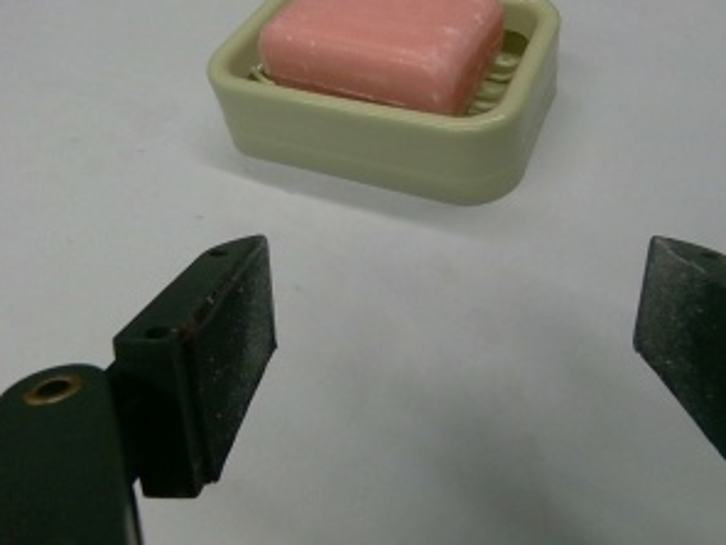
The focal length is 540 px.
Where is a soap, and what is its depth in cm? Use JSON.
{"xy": [381, 38], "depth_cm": 17.7}
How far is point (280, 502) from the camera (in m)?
0.138
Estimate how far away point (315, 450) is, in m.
0.145
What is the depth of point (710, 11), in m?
0.243
